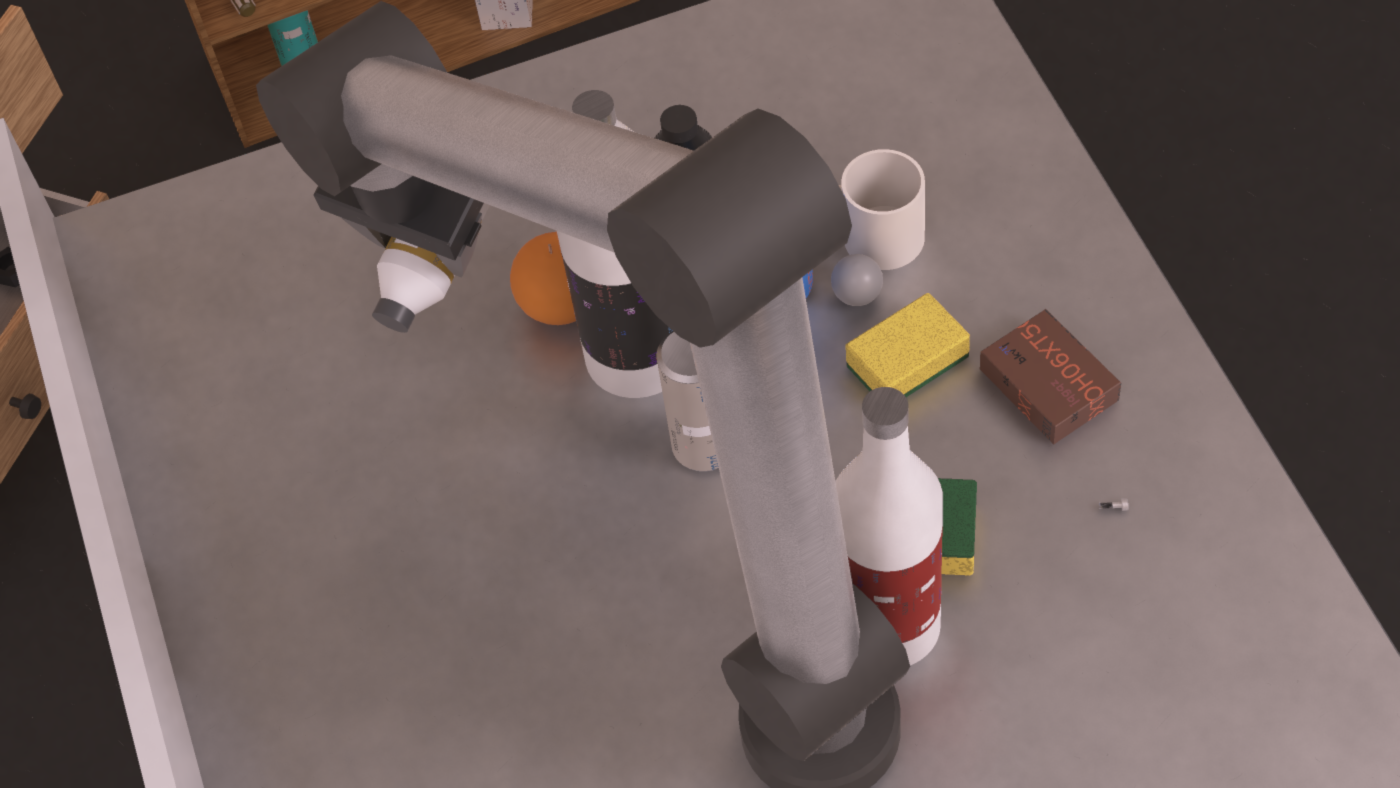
So how far away from us is the bottle at (894, 524) in this picture? No need to be exact. Tell me briefly.
Roughly 1.5 metres from the viewpoint.
So how far away from us is point (569, 206) in this picture? No need to be exact. Tell me briefly.
Roughly 1.3 metres from the viewpoint.
So how far away from us is the box at (1050, 376) in this picture? No need to be exact. Tell me briefly.
Roughly 1.8 metres from the viewpoint.
